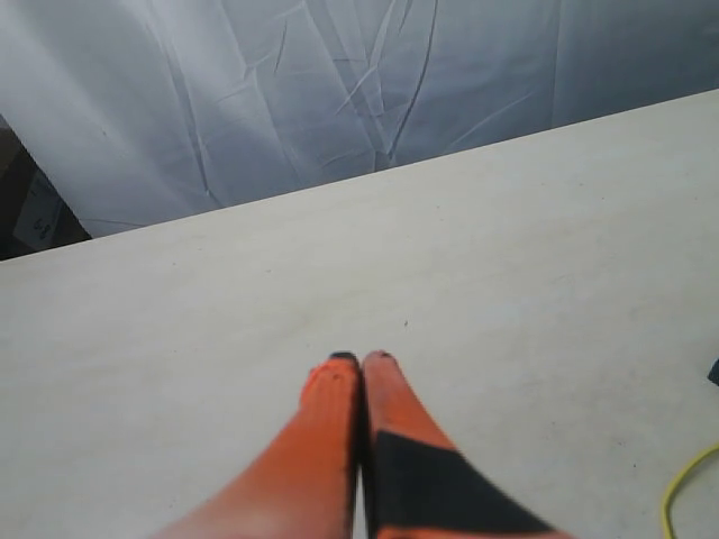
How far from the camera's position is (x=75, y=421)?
50.3cm

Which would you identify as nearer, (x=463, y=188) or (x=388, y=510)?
(x=388, y=510)

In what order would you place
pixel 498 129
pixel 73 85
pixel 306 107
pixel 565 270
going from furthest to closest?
pixel 498 129, pixel 306 107, pixel 73 85, pixel 565 270

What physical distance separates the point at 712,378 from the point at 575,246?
0.554ft

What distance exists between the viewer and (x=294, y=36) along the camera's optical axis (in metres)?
0.690

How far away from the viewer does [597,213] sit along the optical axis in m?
0.579

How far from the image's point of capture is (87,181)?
2.457 feet

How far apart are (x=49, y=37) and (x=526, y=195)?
1.840 feet

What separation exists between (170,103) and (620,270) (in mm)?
561

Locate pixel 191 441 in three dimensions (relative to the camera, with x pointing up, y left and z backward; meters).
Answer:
(-0.167, 0.141, -0.472)

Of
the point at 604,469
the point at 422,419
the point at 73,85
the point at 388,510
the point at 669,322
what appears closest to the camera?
the point at 388,510

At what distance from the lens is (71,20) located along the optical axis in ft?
2.036

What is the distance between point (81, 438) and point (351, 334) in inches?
9.97

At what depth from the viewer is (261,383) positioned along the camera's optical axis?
1.642ft

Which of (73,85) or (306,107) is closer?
(73,85)

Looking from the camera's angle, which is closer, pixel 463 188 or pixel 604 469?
pixel 604 469

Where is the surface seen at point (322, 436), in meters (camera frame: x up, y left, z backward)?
(-0.028, 0.005, -0.082)

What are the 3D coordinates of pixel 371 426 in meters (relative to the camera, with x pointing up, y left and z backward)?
(-0.029, -0.002, -0.089)

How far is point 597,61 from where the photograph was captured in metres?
0.775

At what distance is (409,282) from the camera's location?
555 mm

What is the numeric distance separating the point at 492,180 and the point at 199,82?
385 millimetres

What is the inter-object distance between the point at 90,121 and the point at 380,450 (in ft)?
2.388

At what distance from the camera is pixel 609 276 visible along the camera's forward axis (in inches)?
20.50
